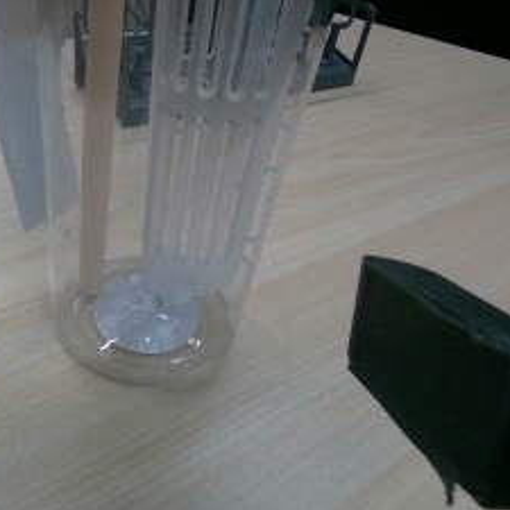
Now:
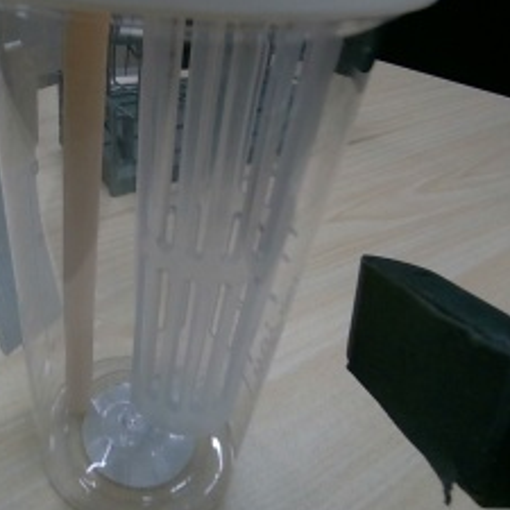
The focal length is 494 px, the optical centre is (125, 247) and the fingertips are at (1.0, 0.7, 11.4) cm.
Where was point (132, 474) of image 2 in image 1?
[140, 344]
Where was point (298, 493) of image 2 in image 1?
[292, 363]
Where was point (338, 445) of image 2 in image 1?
[331, 330]
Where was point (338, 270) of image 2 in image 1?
[336, 197]
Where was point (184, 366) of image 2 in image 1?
[189, 239]
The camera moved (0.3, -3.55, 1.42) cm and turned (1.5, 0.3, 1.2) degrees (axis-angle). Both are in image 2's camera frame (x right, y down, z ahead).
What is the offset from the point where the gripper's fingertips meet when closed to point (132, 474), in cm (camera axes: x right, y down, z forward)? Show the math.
Same point in image 1: (140, 344)
Lens distortion: small
With the camera's turn undone = (140, 344) rotated by (-1.5, -0.3, -1.2) degrees = (140, 357)
Shift in y = 357 - 474 = -117 px
Pixels from centre = 357 - 247 = 110 px
Depth = (focal length × move down - pixels from centre × move ahead) / shift = (494 × (-3.55) - 110 × 1.42) / (-117) = (-1753.7 - 156.2) / (-117) = -1909.9 / (-117) = 16.3 cm
Right of the camera = (x - centre x) × depth / focal length = (132 - 125) × 16.3 / 494 = 0.2 cm
Down from the camera = (y - centre y) × depth / focal length = (474 - 247) × 16.3 / 494 = 7.5 cm
Offset = (right, down, depth) - fingertips = (0.2, 7.5, 16.3) - (1.0, 0.7, 11.4) = (-0.8, 6.8, 4.9) cm
If I closed now, would that point be between the fingertips? no
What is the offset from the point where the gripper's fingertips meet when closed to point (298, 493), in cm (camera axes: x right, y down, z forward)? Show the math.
Same point in image 1: (292, 363)
Lens distortion: small
With the camera's turn undone = (292, 363) rotated by (-1.5, -0.3, -1.2) degrees = (293, 373)
Shift in y = 373 - 493 = -120 px
Pixels from centre = 373 - 247 = 126 px
Depth = (focal length × move down - pixels from centre × move ahead) / shift = (494 × (-3.55) - 126 × 1.42) / (-120) = (-1753.7 - 178.92) / (-120) = -1932.62 / (-120) = 16.1 cm
Right of the camera = (x - centre x) × depth / focal length = (298 - 125) × 16.1 / 494 = 5.6 cm
Down from the camera = (y - centre y) × depth / focal length = (493 - 247) × 16.1 / 494 = 8.0 cm
Offset = (right, down, depth) - fingertips = (5.6, 8.0, 16.1) - (1.0, 0.7, 11.4) = (4.6, 7.3, 4.7) cm
If I closed now, would that point be between the fingertips? no
